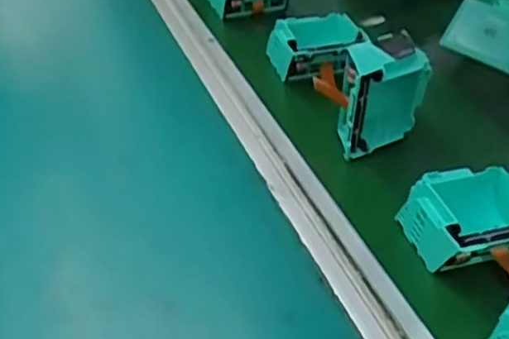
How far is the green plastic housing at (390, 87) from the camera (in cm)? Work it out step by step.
Edges: (385, 34), (371, 152)
Real span ≈ 9.0 cm
Span in the image = sqrt((385 - 371)^2 + (152 - 34)^2) = 119 px
Focal length ≈ 620 px
Depth = focal length * real span / span in the image = 620 * 9.0 / 119 = 46.9 cm
